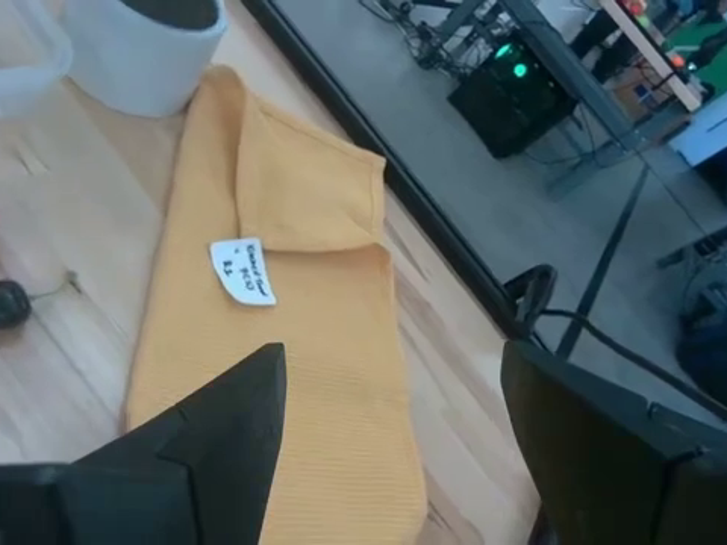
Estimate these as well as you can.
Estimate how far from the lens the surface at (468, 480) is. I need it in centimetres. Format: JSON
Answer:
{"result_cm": 36.4}
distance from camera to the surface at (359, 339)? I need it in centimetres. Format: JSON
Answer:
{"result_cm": 35.0}
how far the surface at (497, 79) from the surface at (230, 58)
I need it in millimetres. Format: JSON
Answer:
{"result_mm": 2575}
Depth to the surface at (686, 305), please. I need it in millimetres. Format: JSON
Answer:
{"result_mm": 3199}
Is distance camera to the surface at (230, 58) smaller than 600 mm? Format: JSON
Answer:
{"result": true}
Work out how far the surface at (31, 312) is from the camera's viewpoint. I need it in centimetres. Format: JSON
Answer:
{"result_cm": 24.3}
